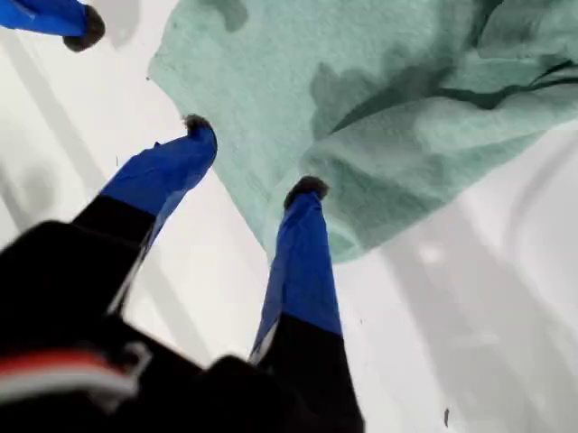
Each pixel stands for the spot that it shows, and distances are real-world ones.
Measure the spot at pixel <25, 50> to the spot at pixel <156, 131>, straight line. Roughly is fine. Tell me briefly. It's about 18 centimeters.
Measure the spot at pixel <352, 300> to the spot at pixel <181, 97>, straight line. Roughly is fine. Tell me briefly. It's about 19 centimeters.
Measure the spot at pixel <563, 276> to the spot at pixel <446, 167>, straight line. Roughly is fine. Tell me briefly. It's about 7 centimeters.
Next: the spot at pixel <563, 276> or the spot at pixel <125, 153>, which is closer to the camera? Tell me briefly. The spot at pixel <563, 276> is nearer.
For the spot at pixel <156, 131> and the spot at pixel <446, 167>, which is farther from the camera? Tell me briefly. The spot at pixel <156, 131> is further.
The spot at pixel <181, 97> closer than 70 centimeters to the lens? Yes.
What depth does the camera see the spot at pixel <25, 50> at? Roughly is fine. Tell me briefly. The depth is 41 centimeters.
